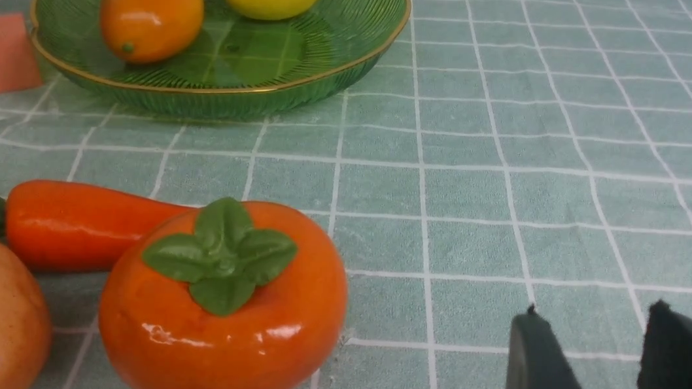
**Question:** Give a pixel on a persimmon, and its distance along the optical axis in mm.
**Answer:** (222, 335), 191 millimetres

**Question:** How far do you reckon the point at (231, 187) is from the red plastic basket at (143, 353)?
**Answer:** No red plastic basket visible.

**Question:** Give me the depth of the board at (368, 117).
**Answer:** Not in frame.

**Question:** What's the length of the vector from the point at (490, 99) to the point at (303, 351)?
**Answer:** Approximately 257 millimetres.

